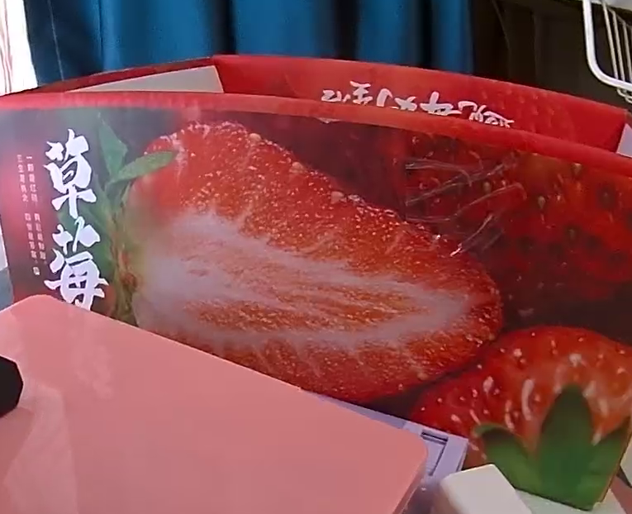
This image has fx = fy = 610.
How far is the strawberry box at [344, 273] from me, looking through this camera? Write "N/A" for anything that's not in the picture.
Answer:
22.1 centimetres
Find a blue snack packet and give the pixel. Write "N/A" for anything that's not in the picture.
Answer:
N/A
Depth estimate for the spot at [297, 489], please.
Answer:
14.0 centimetres
